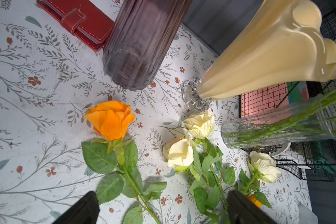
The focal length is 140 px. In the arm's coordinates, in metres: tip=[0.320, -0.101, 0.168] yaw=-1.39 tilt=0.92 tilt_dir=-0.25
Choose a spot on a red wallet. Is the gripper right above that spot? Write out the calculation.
Red wallet: at (85, 18)
Where the gripper would land: (116, 183)
Gap right in the image ≈ -0.087 m
Gap up in the image ≈ 0.254 m
Image right, in the arm's axes = (cos(yaw), sin(yaw)) = (cos(-1.39), sin(-1.39)) = (0.180, -0.984)
Image up, in the arm's axes = (-sin(yaw), cos(yaw)) = (0.984, 0.180)
Move = gap right · image right + gap up · image up = -0.087 · (0.180, -0.984) + 0.254 · (0.984, 0.180) = (0.234, 0.131) m
Target = tip + move = (0.320, -0.101) + (0.234, 0.131) = (0.554, 0.030) m
Distance to move = √(0.234² + 0.131²) = 0.268 m
Lined up (within 0.02 m)? 0.268 ≥ 0.02, so no
